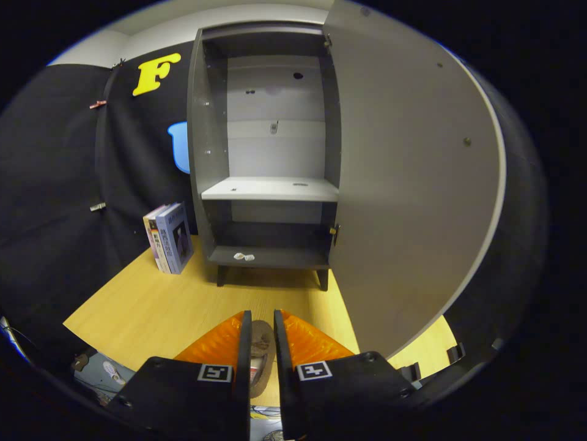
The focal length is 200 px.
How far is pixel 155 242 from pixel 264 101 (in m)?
0.666

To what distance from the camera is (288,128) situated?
63.0cm

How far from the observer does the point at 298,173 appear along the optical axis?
0.698 meters

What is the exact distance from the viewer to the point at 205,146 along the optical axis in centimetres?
43.8

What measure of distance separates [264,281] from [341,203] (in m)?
0.358

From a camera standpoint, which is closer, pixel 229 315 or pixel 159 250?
pixel 229 315

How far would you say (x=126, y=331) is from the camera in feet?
0.975

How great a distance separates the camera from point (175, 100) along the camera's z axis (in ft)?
2.059

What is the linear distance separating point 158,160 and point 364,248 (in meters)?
0.894

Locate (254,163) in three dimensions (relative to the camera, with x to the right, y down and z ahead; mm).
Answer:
(-132, -234, 675)

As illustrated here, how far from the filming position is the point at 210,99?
0.421 m

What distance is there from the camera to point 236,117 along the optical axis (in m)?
0.603

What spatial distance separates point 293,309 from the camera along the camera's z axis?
0.484m

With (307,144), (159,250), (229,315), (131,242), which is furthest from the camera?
(131,242)

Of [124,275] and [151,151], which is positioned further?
[151,151]

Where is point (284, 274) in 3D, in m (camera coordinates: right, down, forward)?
(-0.027, 0.201, 0.628)

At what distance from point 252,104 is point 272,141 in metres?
0.177

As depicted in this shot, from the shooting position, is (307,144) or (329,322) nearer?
(329,322)

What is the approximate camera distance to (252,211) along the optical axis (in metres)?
0.746

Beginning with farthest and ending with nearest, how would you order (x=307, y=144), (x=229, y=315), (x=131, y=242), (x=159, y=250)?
1. (x=131, y=242)
2. (x=307, y=144)
3. (x=159, y=250)
4. (x=229, y=315)

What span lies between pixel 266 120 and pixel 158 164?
0.533m

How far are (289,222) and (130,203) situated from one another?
0.783 metres

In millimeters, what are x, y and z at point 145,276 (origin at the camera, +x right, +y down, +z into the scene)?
(-509, 225, 535)
